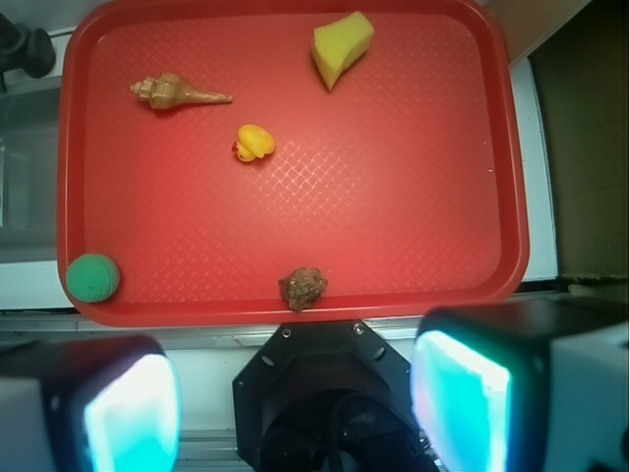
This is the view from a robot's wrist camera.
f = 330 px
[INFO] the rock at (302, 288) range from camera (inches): 10
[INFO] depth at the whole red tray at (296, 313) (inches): 10
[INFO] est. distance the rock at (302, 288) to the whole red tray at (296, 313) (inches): 1
